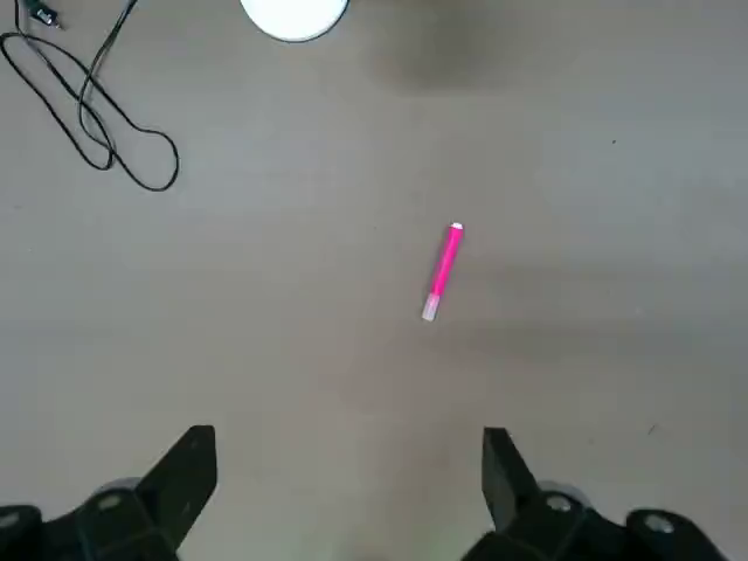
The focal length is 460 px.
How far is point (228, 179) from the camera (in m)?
0.593
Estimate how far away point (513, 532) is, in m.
0.086
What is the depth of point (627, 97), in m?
0.559
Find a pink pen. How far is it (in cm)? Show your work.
Location: (456, 230)
Edge pixels: (427, 320), (458, 224)
Size in the image = √((458 - 427)² + (320 - 224)²) = 101 px
Real size ≈ 13.3 cm
Depth = focal length · real size / size in the image = 460 · 13.3 / 101 = 60.6 cm
